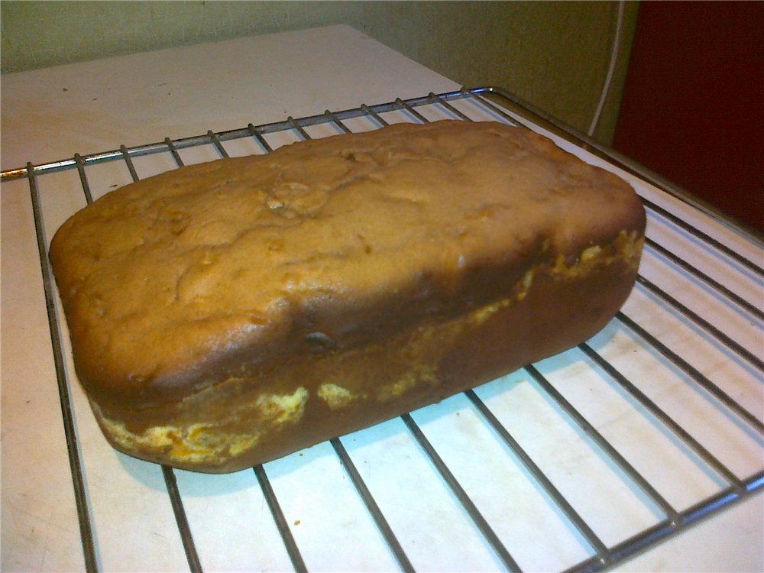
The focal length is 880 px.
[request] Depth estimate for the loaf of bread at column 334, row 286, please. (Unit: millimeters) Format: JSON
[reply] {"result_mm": 329}
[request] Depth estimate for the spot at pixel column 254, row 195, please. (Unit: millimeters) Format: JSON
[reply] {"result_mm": 361}
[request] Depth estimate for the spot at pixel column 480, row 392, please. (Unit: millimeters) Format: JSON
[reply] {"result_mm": 383}
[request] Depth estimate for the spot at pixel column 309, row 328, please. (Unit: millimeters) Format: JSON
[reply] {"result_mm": 330}
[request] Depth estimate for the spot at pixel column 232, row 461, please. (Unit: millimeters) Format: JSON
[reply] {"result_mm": 337}
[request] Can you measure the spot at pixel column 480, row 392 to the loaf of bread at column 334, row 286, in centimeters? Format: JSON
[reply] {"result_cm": 9.3}
